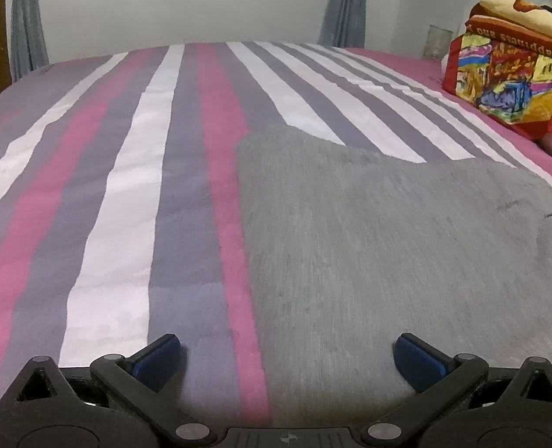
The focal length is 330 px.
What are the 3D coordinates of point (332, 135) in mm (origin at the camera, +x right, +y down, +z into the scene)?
(67, -109, 383)

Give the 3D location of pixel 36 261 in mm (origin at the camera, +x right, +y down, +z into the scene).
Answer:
(-173, 21, 189)

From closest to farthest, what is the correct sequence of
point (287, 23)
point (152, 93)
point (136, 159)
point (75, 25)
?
point (136, 159)
point (152, 93)
point (75, 25)
point (287, 23)

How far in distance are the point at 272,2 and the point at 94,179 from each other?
1.822 meters

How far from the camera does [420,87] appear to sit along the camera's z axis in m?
0.724

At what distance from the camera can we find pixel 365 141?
0.382 meters

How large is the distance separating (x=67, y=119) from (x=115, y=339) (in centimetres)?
41.6

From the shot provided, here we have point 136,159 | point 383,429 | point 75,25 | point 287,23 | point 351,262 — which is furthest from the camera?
point 287,23

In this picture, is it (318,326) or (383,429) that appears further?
(318,326)

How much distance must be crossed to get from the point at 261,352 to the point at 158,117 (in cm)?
35.7

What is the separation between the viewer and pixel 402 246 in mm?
192

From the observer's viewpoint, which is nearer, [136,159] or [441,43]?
[136,159]

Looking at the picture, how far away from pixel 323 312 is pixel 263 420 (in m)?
0.060

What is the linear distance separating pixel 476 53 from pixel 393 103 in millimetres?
492

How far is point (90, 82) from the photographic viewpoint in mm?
595

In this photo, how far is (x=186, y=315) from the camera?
165mm

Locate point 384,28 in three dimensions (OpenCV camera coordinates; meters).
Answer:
(0.694, -1.328, 1.815)

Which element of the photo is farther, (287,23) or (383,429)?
(287,23)

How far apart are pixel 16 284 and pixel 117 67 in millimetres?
735

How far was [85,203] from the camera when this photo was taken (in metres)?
0.245

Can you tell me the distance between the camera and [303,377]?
0.437 ft

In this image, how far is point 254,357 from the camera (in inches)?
5.91

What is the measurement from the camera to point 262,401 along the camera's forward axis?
0.133 meters
